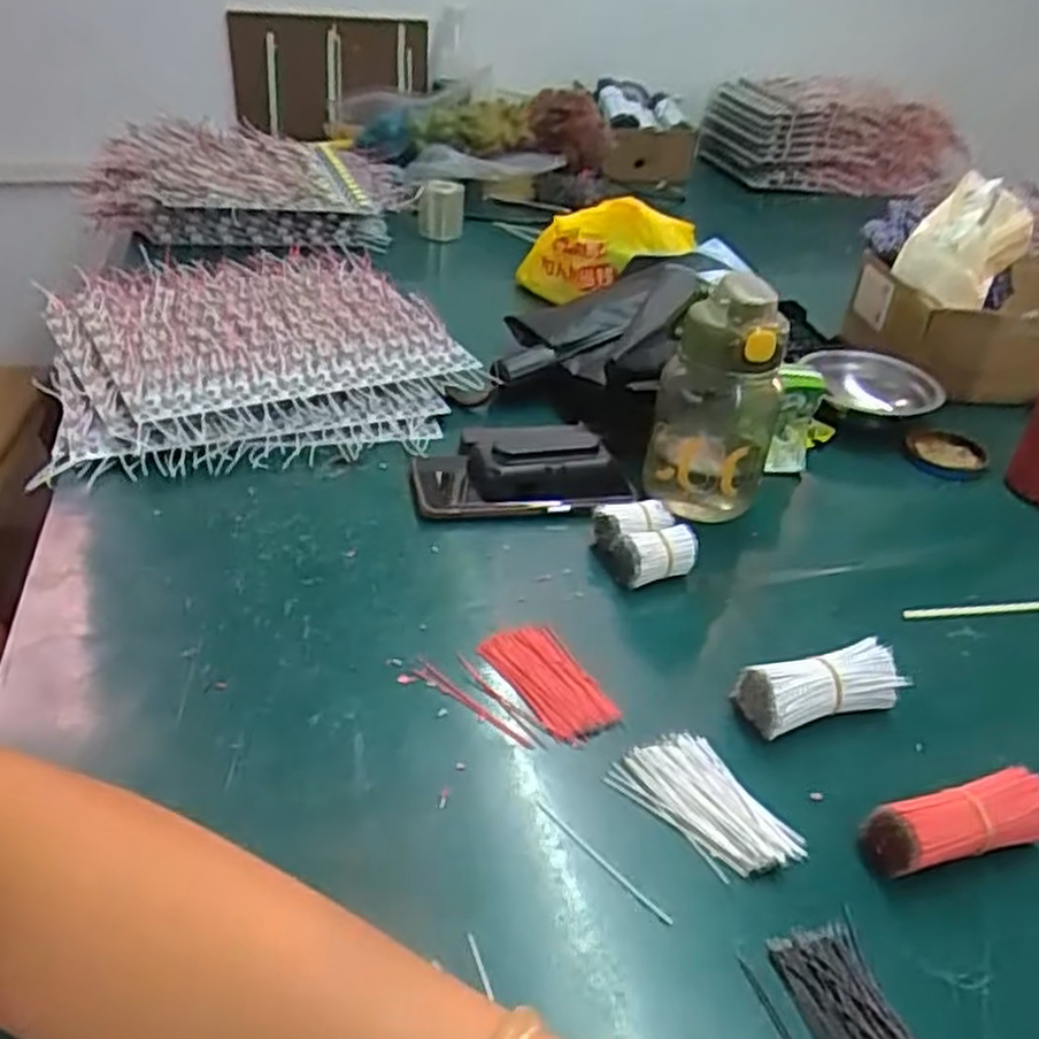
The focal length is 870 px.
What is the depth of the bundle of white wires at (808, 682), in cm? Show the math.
Opposite edges: (736, 709), (896, 666)
Actual size ≈ 9.3 cm
Size in the image = √((896 - 736)² + (709 - 666)²) = 166 px
Depth = focal length · actual size / size in the image = 870 · 9.3 / 166 = 48.7 cm
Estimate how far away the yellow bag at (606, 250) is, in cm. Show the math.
Opposite edges: (518, 286), (683, 219)
Actual size ≈ 18.8 cm
Size in the image = √((683 - 518)² + (286 - 219)²) = 178 px
Depth = focal length · actual size / size in the image = 870 · 18.8 / 178 = 91.9 cm
